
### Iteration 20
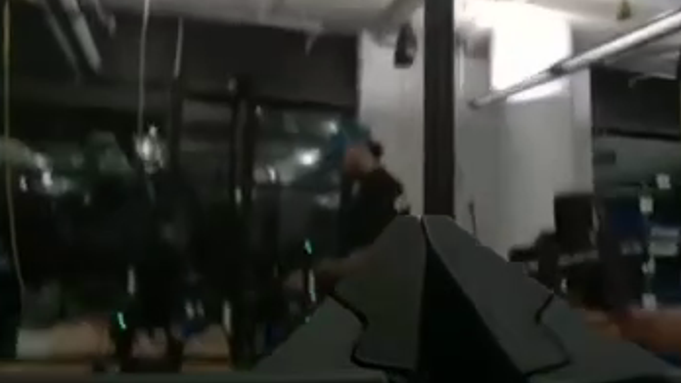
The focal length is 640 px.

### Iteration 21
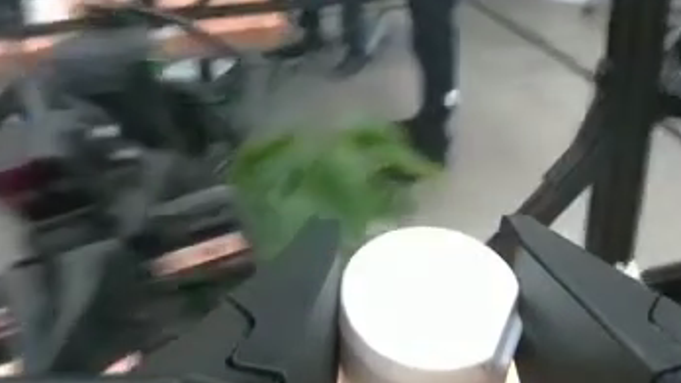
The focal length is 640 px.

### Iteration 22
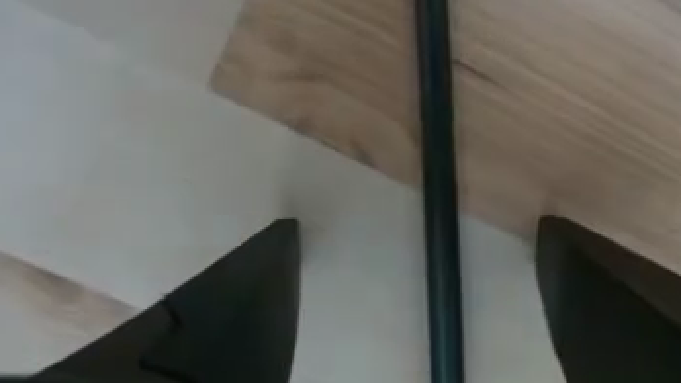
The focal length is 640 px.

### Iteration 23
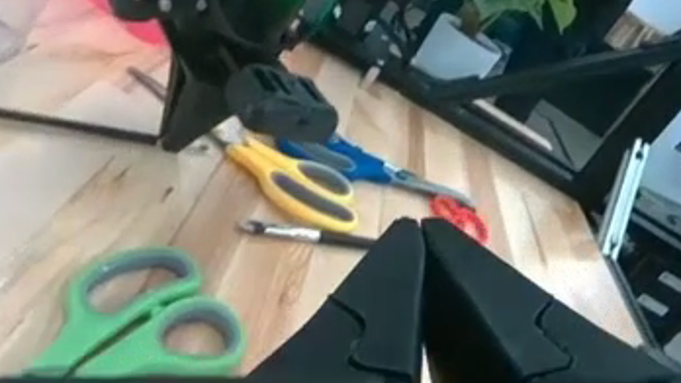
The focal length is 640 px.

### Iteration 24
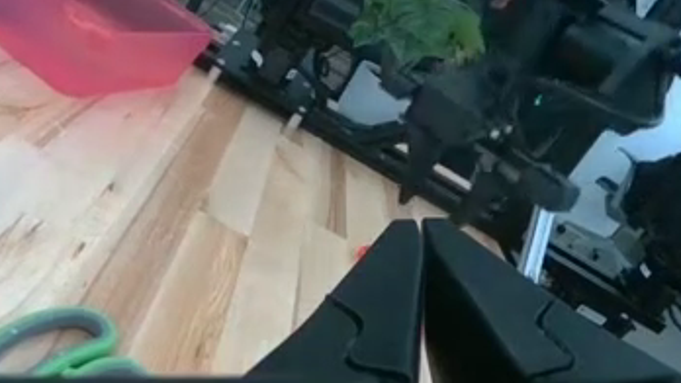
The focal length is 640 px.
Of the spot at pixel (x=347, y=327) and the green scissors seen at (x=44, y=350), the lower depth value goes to the spot at pixel (x=347, y=327).
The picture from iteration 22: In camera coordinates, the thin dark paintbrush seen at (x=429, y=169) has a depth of 0.1 meters.
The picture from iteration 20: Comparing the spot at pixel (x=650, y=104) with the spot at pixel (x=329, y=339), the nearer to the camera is the spot at pixel (x=329, y=339).
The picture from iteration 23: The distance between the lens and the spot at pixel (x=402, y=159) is 0.6 meters.
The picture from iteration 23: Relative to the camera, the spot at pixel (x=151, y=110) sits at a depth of 0.4 meters.
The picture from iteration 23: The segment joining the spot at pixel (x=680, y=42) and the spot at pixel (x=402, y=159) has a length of 0.4 meters.
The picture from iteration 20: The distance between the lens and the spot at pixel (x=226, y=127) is 4.0 meters.
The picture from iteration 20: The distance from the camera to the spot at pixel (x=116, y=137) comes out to 3.9 meters.
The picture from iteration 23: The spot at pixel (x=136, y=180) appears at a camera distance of 0.4 meters.
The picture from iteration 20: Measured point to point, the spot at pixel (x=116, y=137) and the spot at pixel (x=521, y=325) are 4.0 meters apart.
